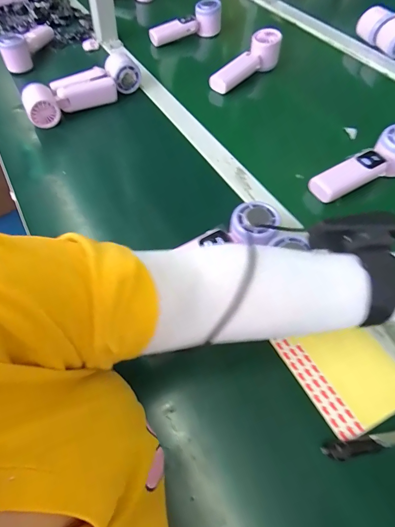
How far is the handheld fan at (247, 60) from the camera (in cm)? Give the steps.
Edges: (218, 93), (280, 32)
Real size ≈ 17.4 cm
Size in the image = √((280 - 218)² + (93 - 32)²) = 87 px
Focal length ≈ 320 px
Depth = focal length × real size / size in the image = 320 × 17.4 / 87 = 64.0 cm
